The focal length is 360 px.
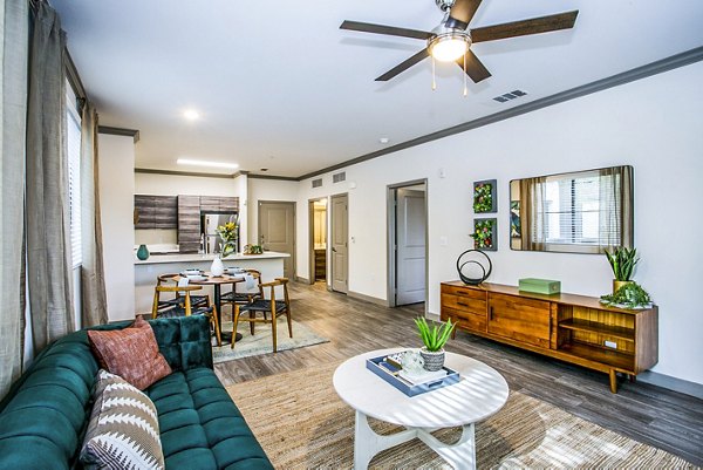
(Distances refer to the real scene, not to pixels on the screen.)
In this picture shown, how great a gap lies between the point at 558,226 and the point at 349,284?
14.2 ft

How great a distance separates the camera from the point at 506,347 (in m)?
4.13

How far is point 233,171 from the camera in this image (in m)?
8.41

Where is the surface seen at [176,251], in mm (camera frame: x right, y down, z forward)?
(-3972, 372, 8258)

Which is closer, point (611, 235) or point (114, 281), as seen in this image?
point (611, 235)

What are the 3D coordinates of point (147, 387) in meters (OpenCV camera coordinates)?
(-1.18, 0.88, 2.11)

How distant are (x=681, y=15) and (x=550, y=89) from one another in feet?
4.12

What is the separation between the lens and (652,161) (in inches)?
124

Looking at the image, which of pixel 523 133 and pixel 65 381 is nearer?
pixel 65 381

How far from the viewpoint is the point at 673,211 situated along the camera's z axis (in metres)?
3.03

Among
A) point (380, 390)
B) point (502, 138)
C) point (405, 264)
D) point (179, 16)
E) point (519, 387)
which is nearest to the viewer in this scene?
point (380, 390)

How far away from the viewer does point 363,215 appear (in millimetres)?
6867

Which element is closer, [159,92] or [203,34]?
[203,34]

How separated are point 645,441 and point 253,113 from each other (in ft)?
15.0

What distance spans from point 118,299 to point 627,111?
614 cm

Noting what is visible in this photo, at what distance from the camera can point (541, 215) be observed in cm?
394

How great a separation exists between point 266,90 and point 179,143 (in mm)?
2860

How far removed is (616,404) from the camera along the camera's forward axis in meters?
2.79

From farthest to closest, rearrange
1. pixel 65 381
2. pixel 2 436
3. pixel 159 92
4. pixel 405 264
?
pixel 405 264 > pixel 159 92 > pixel 65 381 > pixel 2 436

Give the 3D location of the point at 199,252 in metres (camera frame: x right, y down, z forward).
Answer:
(-3.46, 0.40, 8.30)

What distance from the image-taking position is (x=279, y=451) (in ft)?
7.32

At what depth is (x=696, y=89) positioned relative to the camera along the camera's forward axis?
2.90m

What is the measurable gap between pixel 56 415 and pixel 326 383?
87.5 inches
